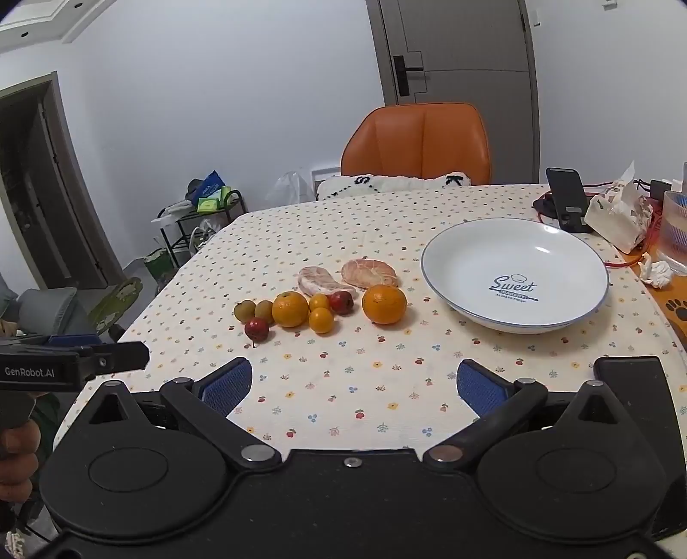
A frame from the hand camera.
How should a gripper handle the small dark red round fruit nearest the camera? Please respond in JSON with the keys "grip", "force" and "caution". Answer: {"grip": "Close the two jaws evenly on opposite sides of the fruit", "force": "gentle", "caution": "Avoid squashing it or letting it roll away, and avoid knocking the neighbouring fruit"}
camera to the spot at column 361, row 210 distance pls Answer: around 58.5 centimetres
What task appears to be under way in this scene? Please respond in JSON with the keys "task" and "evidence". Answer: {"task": "Probably picking up the food items from the table and placing them in a dish", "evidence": "A gripper with open jaws faces a group of loose fruit-like items beside an empty dish"}
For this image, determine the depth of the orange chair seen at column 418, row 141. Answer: around 88.5 centimetres
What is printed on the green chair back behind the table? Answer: The chair back is orange-brown, with no visible print.
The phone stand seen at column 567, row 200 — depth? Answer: around 40.6 centimetres
